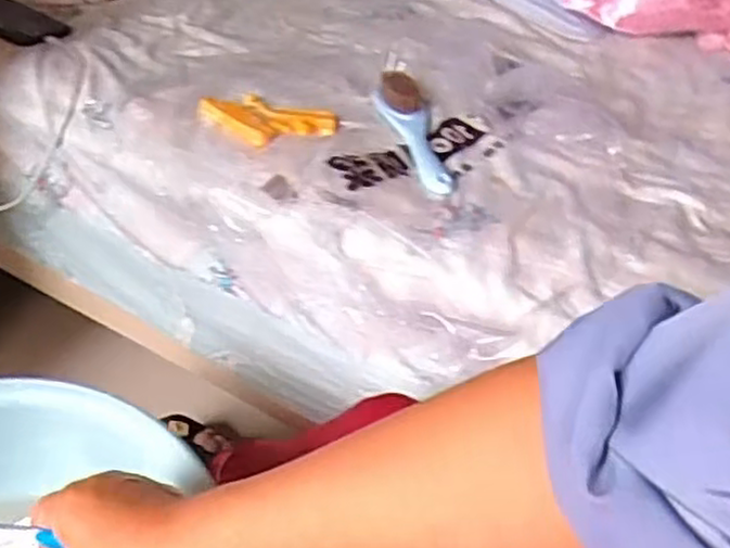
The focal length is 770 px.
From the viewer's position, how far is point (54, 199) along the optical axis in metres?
0.88

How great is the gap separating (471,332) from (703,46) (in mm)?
575

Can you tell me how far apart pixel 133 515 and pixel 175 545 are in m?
0.04

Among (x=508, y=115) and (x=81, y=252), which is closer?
(x=508, y=115)

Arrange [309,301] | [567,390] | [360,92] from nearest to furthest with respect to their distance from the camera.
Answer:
[567,390]
[309,301]
[360,92]

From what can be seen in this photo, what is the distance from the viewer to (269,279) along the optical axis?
0.80 metres

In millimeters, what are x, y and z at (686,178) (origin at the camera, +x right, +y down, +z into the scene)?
(322, -98, 804)

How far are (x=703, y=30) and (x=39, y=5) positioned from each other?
0.86m

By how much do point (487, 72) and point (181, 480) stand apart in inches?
23.56

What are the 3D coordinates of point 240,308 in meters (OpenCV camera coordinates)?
(-0.139, 0.038, 0.849)

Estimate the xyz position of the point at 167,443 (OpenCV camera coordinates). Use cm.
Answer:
(-14.7, 12.5, 56.9)

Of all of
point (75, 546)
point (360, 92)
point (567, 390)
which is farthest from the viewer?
point (360, 92)

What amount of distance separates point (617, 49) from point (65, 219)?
713mm

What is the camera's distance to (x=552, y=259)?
0.70m

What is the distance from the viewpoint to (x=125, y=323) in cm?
96.6

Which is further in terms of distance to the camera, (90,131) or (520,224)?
(90,131)

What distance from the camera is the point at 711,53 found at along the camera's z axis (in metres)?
1.00

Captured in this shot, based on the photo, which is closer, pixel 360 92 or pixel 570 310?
pixel 570 310

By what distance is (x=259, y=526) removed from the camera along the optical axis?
376 millimetres

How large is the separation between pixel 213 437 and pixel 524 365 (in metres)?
0.70

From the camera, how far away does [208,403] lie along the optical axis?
108.7 centimetres

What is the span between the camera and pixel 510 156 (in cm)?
80.5

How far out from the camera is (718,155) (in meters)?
0.82
